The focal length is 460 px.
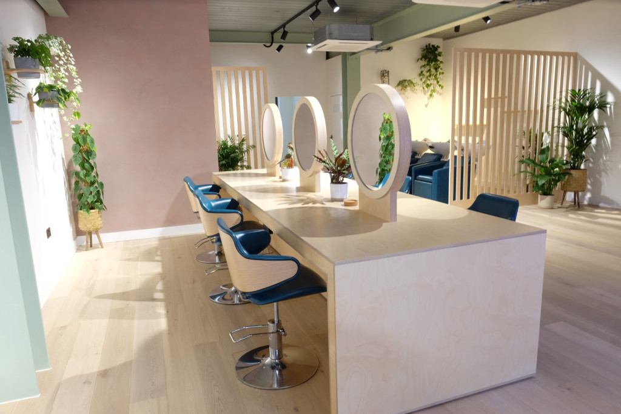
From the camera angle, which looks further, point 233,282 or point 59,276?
point 59,276

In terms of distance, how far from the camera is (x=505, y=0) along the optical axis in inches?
148

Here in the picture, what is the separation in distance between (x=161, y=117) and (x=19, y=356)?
3.67 metres

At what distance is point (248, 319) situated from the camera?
3301 millimetres

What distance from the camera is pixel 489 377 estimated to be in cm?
233

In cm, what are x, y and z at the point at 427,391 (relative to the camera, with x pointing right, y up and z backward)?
(56, -88, -220)

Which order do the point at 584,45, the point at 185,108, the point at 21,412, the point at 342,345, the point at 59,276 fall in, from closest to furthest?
the point at 342,345, the point at 21,412, the point at 59,276, the point at 185,108, the point at 584,45

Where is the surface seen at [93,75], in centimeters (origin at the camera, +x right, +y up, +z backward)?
(-246, 149, -521)

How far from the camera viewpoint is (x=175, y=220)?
5805 mm

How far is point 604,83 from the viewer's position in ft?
22.0

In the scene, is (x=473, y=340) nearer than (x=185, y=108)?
Yes

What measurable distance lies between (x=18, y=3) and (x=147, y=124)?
1.79m

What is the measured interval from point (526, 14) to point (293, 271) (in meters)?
7.55

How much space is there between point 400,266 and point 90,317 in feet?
8.40

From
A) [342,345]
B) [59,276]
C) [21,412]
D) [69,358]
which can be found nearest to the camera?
[342,345]

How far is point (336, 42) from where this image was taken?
5.88 meters

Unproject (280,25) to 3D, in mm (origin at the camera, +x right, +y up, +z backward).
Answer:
(-580, 3501, -8859)

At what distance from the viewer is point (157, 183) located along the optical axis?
565 centimetres

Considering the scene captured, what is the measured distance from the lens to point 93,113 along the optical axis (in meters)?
5.29

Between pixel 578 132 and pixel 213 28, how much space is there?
6769 millimetres

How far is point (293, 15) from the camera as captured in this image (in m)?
8.01

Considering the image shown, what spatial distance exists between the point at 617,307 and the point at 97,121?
17.6ft

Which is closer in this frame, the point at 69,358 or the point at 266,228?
the point at 69,358
